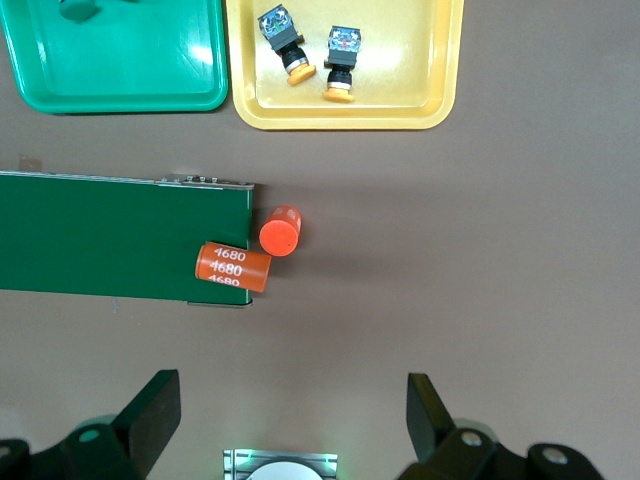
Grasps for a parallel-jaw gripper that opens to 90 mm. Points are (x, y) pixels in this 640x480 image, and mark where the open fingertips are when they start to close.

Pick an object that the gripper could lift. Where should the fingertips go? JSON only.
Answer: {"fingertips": [[257, 221], [306, 239]]}

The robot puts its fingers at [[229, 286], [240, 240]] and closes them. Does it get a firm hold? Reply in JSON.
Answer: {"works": true}

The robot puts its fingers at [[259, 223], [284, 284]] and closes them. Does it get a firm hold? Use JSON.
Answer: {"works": false, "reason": "slips"}

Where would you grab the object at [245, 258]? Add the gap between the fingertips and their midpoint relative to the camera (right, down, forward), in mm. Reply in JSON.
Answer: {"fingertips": [[212, 287], [258, 240]], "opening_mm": 87, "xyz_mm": [-108, 28, 476]}

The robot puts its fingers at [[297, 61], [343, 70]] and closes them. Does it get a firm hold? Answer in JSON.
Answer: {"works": false, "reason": "finger_hits_object"}

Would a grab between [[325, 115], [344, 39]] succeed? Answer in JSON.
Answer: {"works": false, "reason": "finger_hits_object"}

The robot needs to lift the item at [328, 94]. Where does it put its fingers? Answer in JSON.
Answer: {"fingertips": [[330, 103], [348, 25]]}

